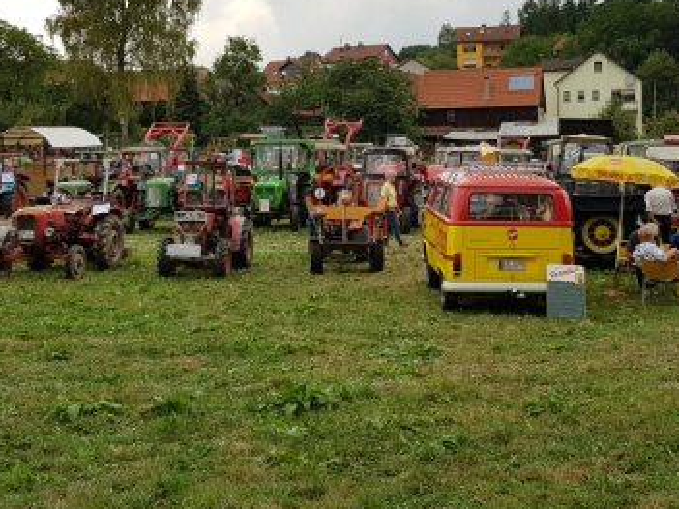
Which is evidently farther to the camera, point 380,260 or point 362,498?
point 380,260

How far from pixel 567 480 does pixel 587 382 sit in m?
2.62

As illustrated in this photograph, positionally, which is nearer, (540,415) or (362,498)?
(362,498)

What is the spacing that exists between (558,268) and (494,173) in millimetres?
1881

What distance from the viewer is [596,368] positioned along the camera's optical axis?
9.18m

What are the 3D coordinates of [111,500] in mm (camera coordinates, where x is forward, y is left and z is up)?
(5863, 1186, -1279)

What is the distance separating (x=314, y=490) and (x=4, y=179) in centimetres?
2055

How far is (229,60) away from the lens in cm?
6204

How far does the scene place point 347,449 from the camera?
22.1 ft

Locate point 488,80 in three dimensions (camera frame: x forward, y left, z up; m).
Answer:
(73.23, -9.98, 11.65)

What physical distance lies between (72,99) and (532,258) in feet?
165

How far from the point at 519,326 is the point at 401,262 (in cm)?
643

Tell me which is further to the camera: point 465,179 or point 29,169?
point 29,169

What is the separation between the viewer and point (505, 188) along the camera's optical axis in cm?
1232

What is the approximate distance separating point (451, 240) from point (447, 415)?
5020mm

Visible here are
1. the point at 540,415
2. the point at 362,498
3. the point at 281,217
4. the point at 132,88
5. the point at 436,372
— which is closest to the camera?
the point at 362,498

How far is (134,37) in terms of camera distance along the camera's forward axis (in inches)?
1978

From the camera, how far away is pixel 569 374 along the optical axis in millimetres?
8948

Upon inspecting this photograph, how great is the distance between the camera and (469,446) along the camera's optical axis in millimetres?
6801

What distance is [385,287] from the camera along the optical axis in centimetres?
1471

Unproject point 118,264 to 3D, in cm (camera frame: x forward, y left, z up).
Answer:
(1706, 336, -14)

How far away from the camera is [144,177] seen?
25.3 metres

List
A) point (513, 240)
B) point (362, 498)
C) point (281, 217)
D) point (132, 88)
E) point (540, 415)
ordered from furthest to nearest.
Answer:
point (132, 88), point (281, 217), point (513, 240), point (540, 415), point (362, 498)
